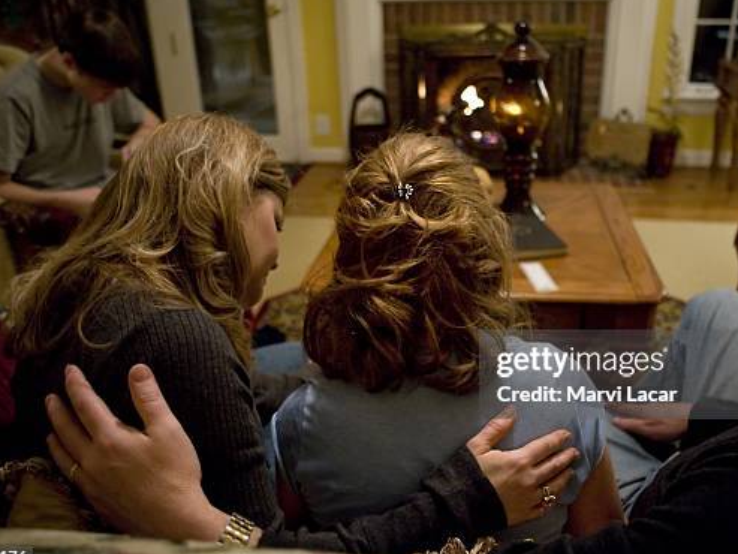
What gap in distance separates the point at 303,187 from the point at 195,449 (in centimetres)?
307

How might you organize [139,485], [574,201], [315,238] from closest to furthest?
[139,485] → [574,201] → [315,238]

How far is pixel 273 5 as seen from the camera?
12.7 ft

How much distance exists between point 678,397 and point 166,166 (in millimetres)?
888

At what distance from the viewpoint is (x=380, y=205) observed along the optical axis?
874 mm

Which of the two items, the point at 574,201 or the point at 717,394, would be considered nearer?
the point at 717,394

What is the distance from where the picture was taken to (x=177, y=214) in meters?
0.92

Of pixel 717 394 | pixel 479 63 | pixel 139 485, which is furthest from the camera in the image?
pixel 479 63

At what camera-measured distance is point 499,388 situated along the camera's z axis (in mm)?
802

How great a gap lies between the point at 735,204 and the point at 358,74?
6.81ft

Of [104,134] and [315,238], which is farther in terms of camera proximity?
[315,238]

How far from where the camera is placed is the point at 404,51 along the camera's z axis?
12.3 ft

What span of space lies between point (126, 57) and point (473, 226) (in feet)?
4.80

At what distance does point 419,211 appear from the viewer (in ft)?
2.82

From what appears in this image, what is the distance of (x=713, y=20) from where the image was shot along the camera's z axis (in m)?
3.60

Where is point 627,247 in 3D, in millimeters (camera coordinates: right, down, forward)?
(665, -75, 1766)

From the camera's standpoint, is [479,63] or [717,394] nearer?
[717,394]

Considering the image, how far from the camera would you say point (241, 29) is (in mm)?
4110

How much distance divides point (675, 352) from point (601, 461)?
1.52ft

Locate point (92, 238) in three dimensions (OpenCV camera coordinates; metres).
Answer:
(-0.37, -0.05, 0.95)

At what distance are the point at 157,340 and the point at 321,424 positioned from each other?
209 millimetres

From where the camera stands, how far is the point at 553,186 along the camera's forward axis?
2.28 meters

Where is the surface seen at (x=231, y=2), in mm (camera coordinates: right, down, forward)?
(-790, -1580, 4036)
